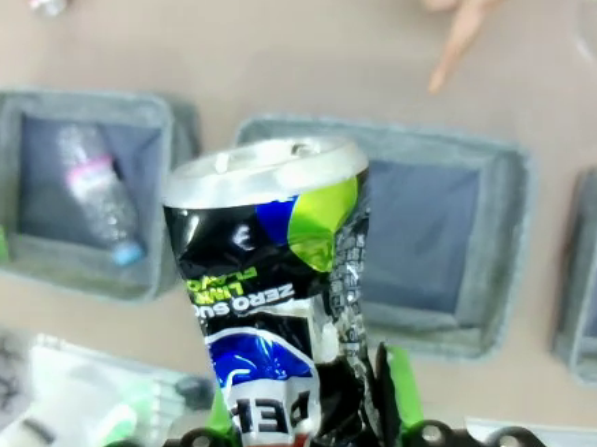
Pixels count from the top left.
nearer the camera, point (105, 361) or point (179, 126): Point (179, 126).
range to point (383, 239): 536 mm.
distance from camera to point (149, 373): 757 mm.
point (268, 212) z-depth: 98 mm.
